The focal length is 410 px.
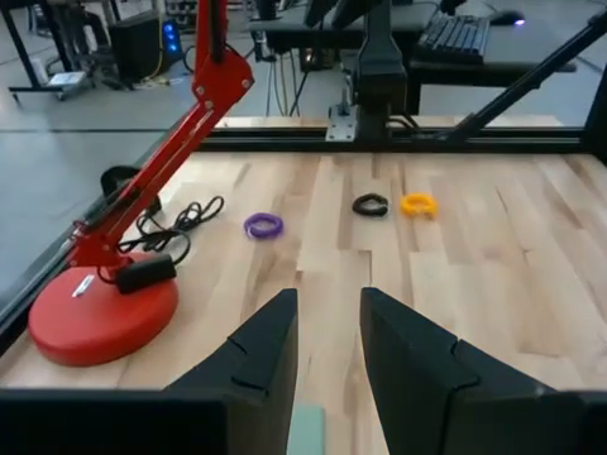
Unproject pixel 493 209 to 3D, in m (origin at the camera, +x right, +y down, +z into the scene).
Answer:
(0.261, -0.025, 0.568)

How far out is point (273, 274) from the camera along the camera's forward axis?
47.6cm

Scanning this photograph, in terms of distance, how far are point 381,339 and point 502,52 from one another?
3.682ft

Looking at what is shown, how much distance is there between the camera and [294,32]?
3.512ft

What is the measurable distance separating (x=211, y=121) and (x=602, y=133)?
639 millimetres

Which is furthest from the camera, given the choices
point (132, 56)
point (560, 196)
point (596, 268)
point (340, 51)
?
point (132, 56)

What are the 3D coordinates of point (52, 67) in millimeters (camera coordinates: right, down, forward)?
(-2922, -1859, 4666)

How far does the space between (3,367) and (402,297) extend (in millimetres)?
404

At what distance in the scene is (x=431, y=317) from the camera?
412 mm

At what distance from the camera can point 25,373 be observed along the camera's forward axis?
1.236 feet

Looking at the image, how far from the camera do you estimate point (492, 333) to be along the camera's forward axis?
392mm

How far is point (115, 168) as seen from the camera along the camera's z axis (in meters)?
0.642

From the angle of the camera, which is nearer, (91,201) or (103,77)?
(91,201)

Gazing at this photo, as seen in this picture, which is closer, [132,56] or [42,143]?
[42,143]

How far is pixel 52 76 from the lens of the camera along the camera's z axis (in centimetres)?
453.5

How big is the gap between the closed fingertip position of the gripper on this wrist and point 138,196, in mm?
328

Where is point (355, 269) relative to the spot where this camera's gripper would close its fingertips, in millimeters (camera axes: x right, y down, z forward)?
(53, 29, 367)

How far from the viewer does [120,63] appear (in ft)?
14.366

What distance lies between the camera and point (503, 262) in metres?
0.474

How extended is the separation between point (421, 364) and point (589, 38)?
725 mm

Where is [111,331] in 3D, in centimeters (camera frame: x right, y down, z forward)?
(-18.2, 9.9, 38.2)

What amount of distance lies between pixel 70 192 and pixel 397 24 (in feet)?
7.935

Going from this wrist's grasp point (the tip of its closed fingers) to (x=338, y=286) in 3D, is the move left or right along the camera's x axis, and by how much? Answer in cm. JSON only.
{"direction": "right", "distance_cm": 3.0}

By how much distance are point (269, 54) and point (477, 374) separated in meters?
1.243

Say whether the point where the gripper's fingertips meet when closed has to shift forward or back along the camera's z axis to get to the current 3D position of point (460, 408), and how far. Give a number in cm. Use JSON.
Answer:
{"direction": "back", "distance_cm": 5.2}

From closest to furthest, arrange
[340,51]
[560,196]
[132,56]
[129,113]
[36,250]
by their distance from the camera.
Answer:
1. [560,196]
2. [340,51]
3. [36,250]
4. [129,113]
5. [132,56]

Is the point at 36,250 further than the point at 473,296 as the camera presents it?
Yes
